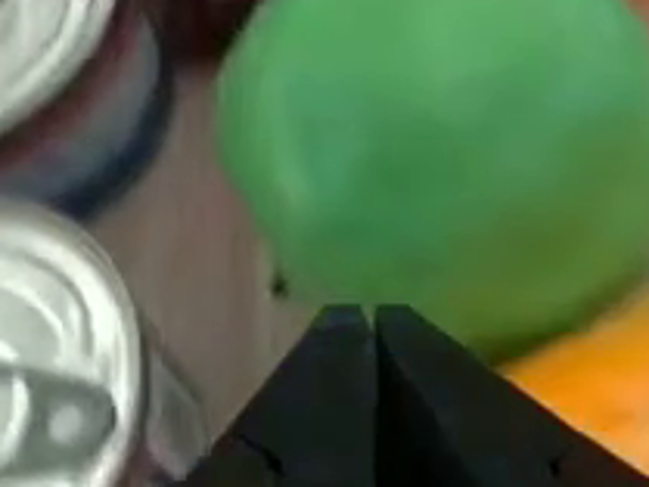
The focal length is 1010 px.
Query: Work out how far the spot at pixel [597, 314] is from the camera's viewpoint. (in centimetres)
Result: 16.0
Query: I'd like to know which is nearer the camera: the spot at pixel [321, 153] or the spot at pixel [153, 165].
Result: spot at pixel [321, 153]
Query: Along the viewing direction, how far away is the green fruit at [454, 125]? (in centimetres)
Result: 14.6
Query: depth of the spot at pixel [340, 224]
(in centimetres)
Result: 14.9
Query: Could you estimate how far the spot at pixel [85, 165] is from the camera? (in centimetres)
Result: 22.4
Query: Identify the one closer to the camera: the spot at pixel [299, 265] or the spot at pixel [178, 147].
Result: spot at pixel [299, 265]
